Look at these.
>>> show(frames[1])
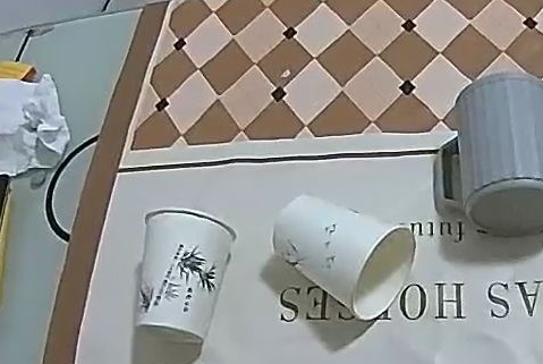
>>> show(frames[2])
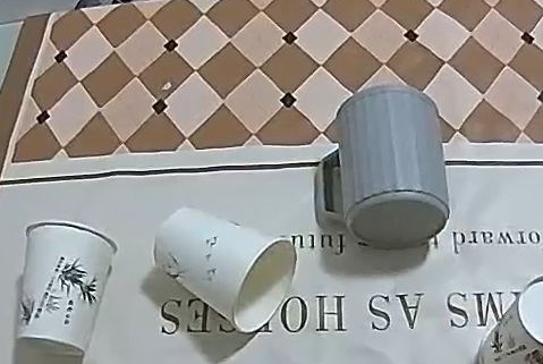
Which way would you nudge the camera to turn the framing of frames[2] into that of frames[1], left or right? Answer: left
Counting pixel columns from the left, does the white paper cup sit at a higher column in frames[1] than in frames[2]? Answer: yes
